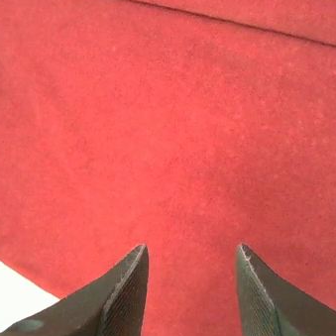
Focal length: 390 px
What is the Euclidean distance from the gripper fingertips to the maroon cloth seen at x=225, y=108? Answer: 10.3 cm
